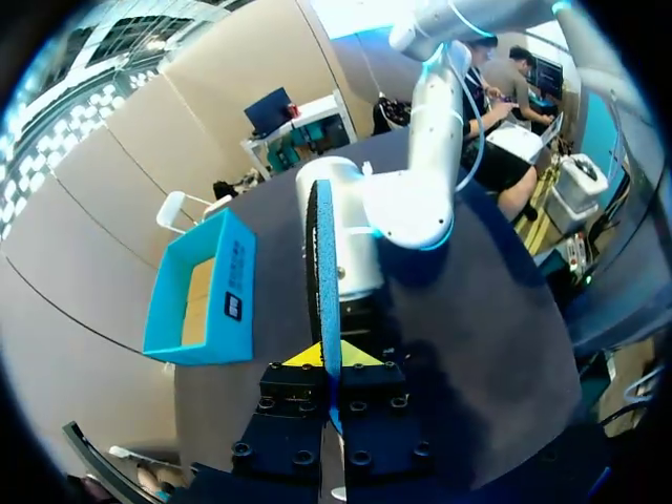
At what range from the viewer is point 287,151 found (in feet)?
5.080

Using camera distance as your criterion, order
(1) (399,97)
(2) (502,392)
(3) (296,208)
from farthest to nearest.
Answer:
(1) (399,97) > (3) (296,208) > (2) (502,392)

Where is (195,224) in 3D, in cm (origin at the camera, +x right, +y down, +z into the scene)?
(-160.0, -38.3, 220.0)

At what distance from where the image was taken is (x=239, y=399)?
0.388m

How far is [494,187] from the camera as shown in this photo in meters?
0.829

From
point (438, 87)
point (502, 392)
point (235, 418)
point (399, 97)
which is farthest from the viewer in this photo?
point (399, 97)

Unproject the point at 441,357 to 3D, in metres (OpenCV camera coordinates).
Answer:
(0.183, 0.170, 0.318)

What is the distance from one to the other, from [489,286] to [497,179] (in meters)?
0.777

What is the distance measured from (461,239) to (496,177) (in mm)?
709

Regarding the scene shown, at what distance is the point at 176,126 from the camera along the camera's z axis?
153.3cm

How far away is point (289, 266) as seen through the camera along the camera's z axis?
0.542 meters

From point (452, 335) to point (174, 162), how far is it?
2.550 m

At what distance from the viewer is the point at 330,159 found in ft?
0.922

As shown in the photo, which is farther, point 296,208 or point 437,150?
point 296,208

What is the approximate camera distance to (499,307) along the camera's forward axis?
318 millimetres

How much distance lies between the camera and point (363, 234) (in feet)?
0.905

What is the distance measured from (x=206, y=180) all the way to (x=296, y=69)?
4.949ft

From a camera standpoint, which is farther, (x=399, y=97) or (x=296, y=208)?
(x=399, y=97)

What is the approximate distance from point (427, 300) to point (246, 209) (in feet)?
2.228

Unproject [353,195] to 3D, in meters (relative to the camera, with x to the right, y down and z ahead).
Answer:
(0.024, -0.077, 0.272)

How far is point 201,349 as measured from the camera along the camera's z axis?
0.337 m

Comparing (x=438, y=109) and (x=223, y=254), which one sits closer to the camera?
(x=438, y=109)

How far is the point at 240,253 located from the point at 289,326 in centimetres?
22.8
